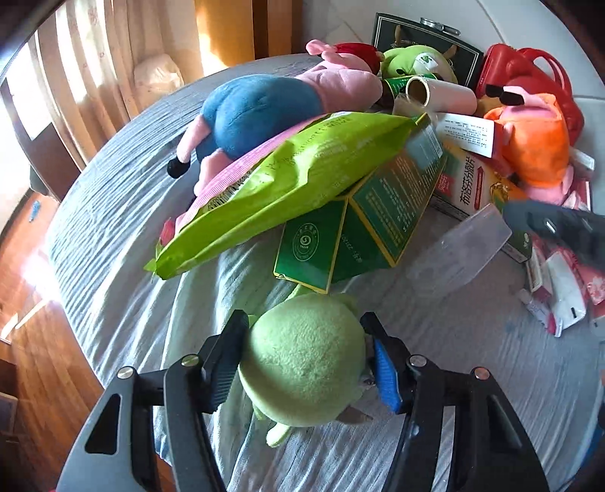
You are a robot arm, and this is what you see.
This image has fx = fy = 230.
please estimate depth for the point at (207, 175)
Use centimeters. 14.8 centimeters or so.
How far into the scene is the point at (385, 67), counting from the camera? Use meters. Approximately 0.296 meters.
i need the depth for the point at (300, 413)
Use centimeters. 7.7 centimeters or so.
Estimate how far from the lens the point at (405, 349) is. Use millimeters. I'd say 81 millimeters.
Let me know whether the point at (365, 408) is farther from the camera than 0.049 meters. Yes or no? Yes.
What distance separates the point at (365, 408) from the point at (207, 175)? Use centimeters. Close to 18.7 centimeters.
